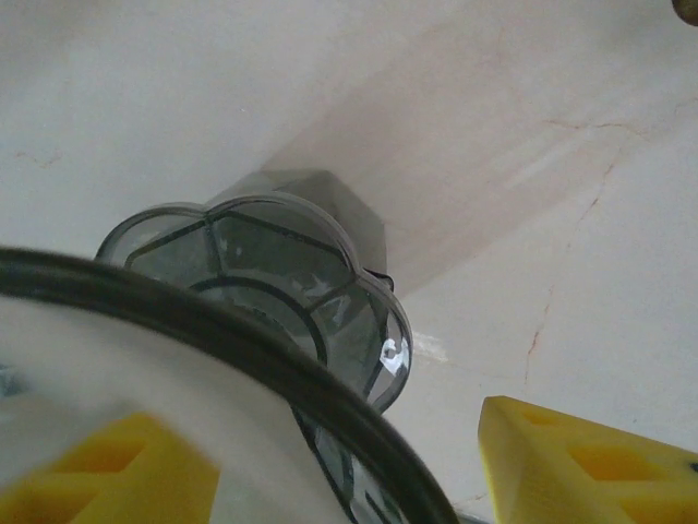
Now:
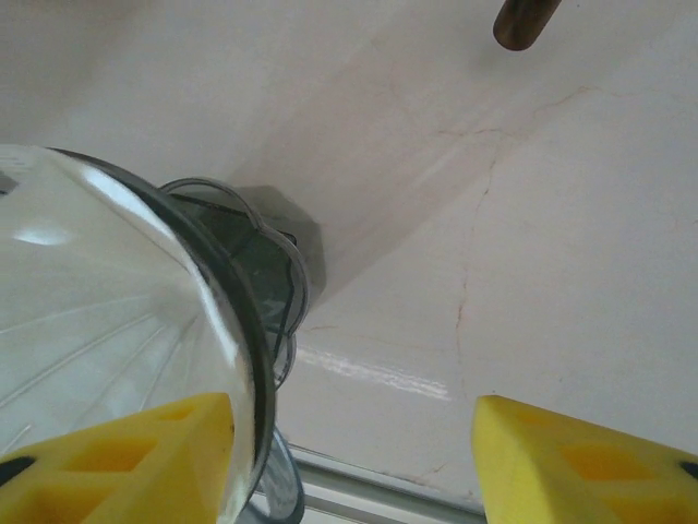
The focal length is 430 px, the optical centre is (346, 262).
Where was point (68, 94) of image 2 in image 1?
[68, 22]
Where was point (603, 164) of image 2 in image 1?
out of view
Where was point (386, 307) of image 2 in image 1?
[450, 325]
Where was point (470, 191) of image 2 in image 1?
[575, 199]
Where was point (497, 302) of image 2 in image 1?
[581, 331]
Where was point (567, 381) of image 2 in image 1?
[642, 422]
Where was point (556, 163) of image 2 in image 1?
[690, 174]
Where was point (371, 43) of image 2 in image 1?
out of view
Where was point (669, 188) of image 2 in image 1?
out of view
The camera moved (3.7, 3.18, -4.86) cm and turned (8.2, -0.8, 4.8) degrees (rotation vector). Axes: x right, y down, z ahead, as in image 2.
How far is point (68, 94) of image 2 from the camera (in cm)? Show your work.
In image 1: (68, 22)
Lens distortion: small
Without the rotation = (68, 22) rotated by (-8.2, 0.8, -4.8) degrees = (78, 120)
Disparity in y = 120 − 94 = 26 px
Pixels from centre = 120 − 262 = -142 px
Depth = (focal length × move down − pixels from centre × move ahead) ÷ disparity = (430 × 3.18 − (-142) × (-4.86)) ÷ 26 = (1367.4 − 690.12) ÷ 26 = 677.28 ÷ 26 = 26.0 cm
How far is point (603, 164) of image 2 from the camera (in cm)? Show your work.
In image 1: out of view, so can't triangulate
Estimated depth ≈ 24.6 cm
